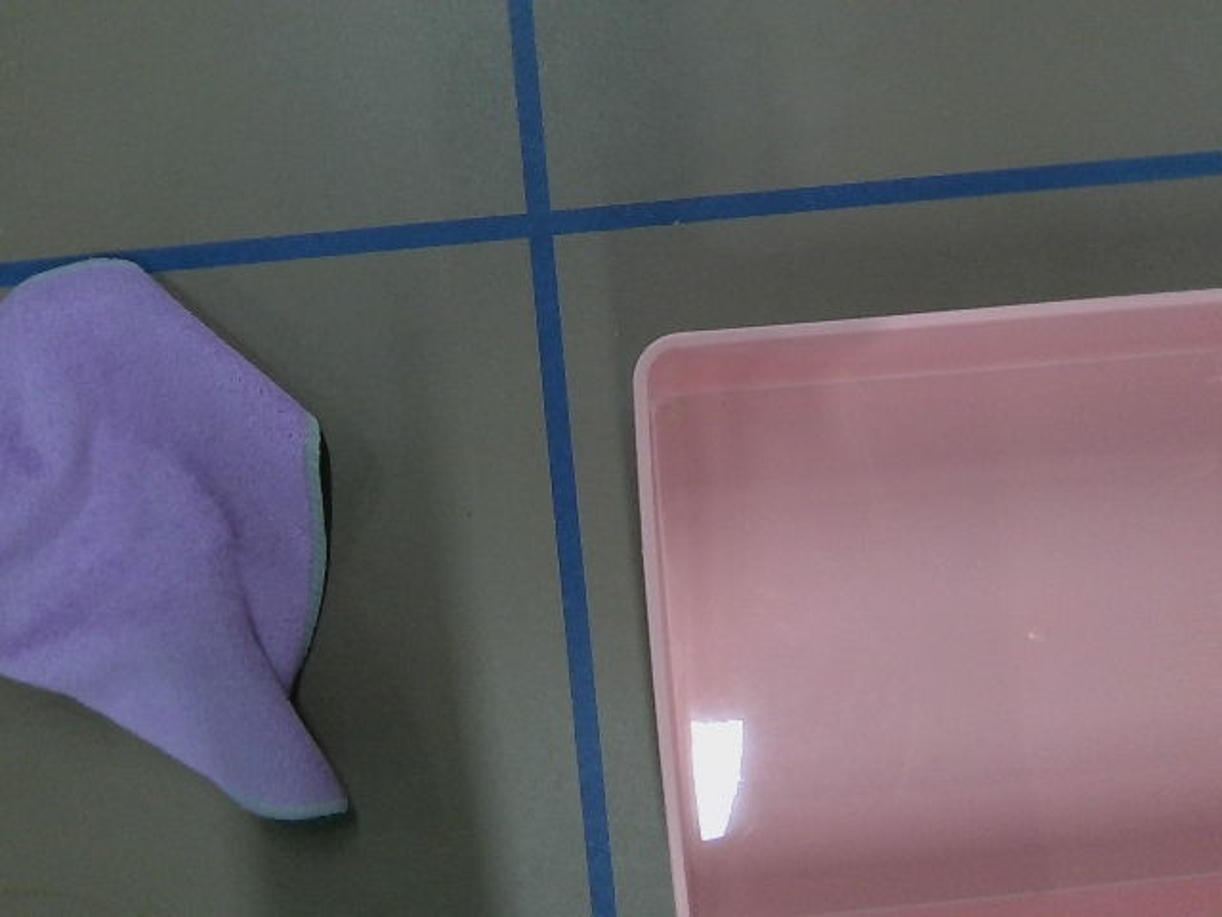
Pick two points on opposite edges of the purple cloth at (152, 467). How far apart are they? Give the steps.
True span: about 19.5 cm
Endpoints: (137, 268), (175, 758)
Span in pixels = sqrt((175 - 137)^2 + (758 - 268)^2) = 491 px
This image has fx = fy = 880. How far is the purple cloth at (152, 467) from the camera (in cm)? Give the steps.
Distance = focal length * true span / span in pixels = 880 * 19.5 / 491 = 34.9 cm
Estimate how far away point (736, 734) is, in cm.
36.5
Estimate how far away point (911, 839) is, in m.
0.36
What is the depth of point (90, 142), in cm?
36.8
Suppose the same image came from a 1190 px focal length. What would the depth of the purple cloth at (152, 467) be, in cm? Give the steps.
Distance = focal length * true span / span in pixels = 1190 * 19.5 / 491 = 47.3 cm
